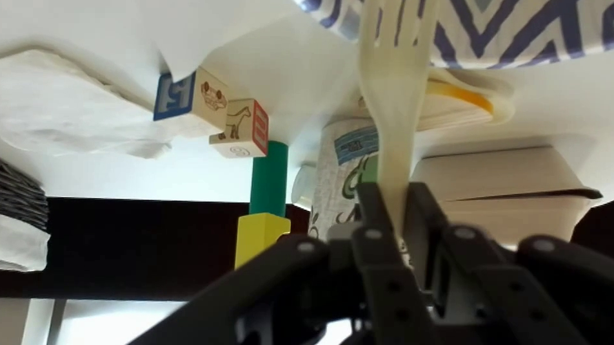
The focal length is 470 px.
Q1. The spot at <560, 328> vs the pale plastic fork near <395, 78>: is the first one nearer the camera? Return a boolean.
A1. true

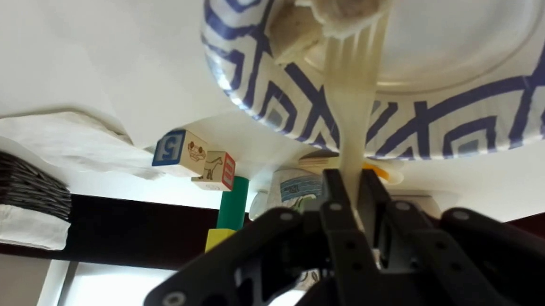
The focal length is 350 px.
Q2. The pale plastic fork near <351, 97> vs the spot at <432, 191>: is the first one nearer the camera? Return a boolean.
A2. true

